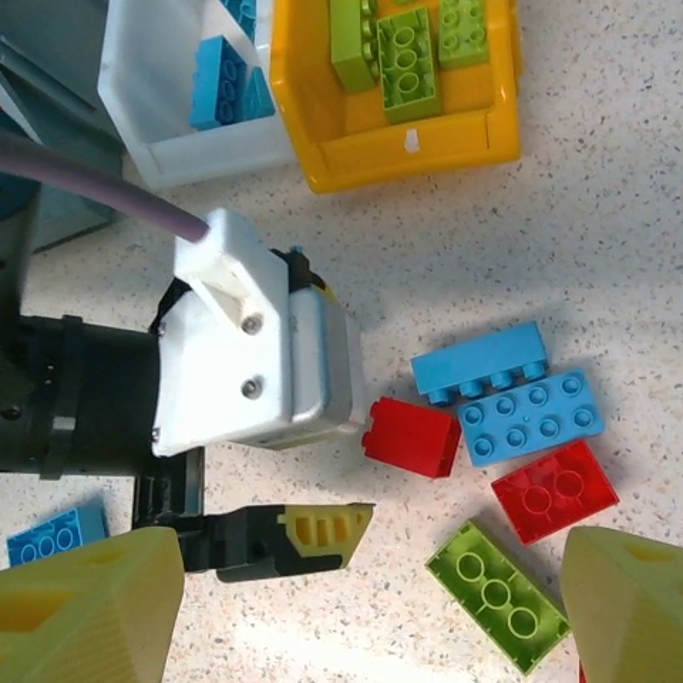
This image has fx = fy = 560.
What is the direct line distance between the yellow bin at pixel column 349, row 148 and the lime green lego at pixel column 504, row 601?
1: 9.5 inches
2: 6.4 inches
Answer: 1
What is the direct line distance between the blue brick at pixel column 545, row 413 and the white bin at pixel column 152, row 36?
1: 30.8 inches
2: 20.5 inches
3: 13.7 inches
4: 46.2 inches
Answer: 3
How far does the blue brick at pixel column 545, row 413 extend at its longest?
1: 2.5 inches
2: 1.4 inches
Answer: 1
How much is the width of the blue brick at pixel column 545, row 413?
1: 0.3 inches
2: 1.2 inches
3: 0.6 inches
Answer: 2
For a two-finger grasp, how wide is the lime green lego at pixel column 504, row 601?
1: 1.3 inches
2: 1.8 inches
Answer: 1
